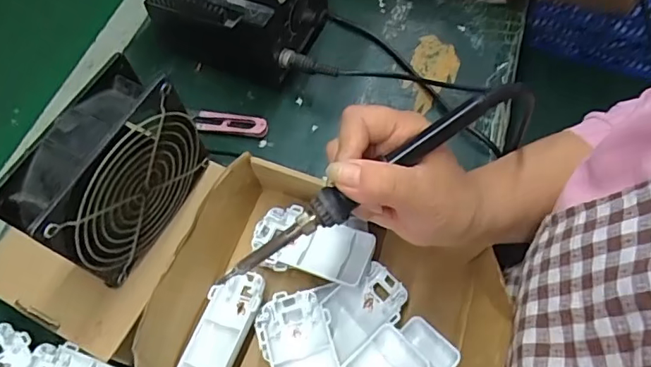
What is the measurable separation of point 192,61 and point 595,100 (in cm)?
122.4

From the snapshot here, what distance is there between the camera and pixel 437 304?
1.416 feet

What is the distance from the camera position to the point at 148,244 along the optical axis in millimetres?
380

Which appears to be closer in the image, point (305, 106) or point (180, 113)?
point (180, 113)

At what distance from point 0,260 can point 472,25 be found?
48.7 cm

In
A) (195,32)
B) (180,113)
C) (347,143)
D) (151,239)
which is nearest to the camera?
(347,143)

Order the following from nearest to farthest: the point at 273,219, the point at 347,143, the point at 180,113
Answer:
1. the point at 347,143
2. the point at 180,113
3. the point at 273,219

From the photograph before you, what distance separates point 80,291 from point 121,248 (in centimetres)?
5.6

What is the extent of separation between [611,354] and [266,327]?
225 mm

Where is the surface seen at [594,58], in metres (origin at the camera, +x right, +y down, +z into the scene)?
(0.724, -0.336, 1.351)

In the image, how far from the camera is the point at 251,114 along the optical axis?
50.8 cm

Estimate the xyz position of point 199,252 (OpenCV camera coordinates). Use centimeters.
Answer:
(-9.8, 5.3, 40.5)

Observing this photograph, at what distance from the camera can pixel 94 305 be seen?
37.5 centimetres

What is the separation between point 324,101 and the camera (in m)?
0.51

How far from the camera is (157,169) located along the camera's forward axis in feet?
1.16

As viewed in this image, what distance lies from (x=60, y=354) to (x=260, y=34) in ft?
1.00

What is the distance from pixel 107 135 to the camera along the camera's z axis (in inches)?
11.61

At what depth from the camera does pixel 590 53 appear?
1.35m

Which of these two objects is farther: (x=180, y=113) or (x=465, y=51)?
(x=465, y=51)

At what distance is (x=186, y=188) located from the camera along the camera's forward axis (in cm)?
40.2

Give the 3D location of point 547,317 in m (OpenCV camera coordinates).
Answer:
(0.120, 0.072, 0.280)

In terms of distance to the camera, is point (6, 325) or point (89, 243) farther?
point (6, 325)

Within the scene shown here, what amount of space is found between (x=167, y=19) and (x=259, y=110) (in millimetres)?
125
